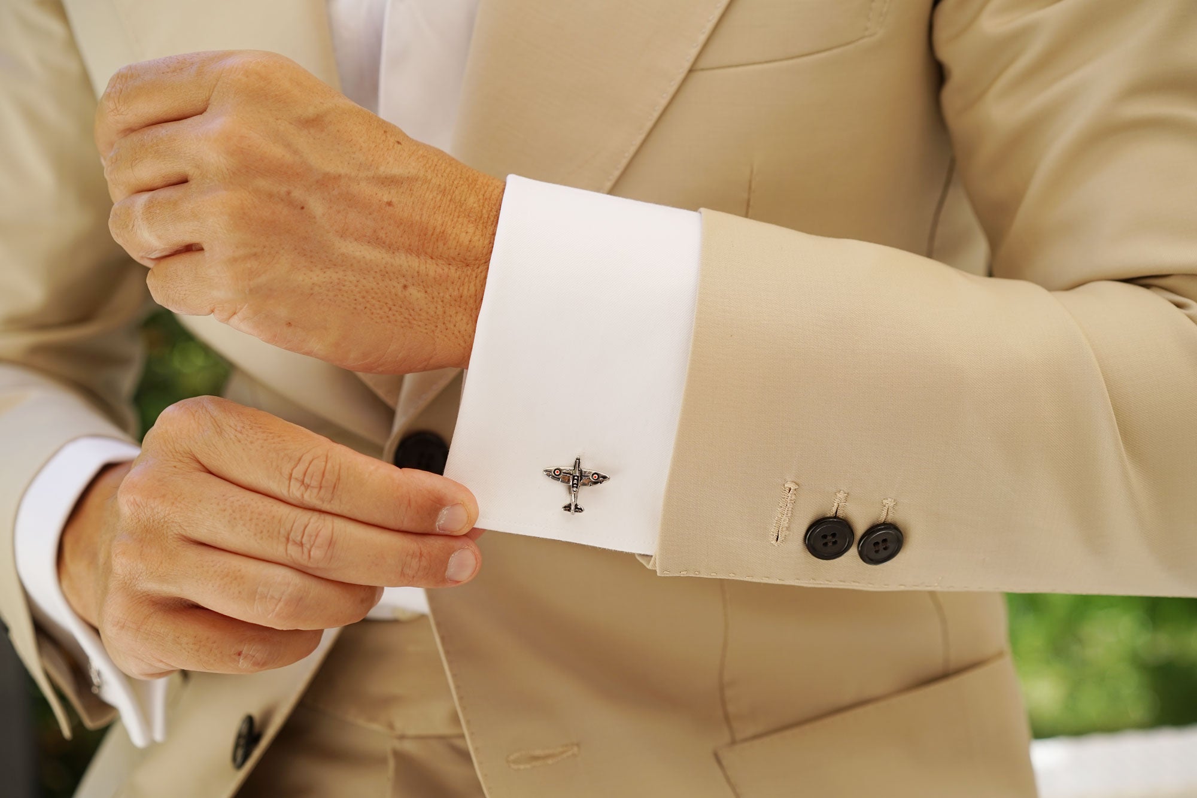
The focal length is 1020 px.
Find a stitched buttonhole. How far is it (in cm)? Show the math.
Location: (541, 756)
Edges: (507, 763), (580, 748)
Apparent span = sqrt((580 - 507)^2 + (763 - 748)^2) = 75 px
True span: about 2.7 cm
Depth = focal length * true span / apparent span = 1020 * 2.7 / 75 = 36.7 cm
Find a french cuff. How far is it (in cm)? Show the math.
Location: (578, 366)
Edges: (556, 538), (599, 197)
Apparent span = sqrt((599 - 556)^2 + (538 - 197)^2) = 344 px
True span: about 9.9 cm
Depth = focal length * true span / apparent span = 1020 * 9.9 / 344 = 29.4 cm
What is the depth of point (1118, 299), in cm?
30.8
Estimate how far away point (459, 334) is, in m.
0.30
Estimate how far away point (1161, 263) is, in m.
0.31
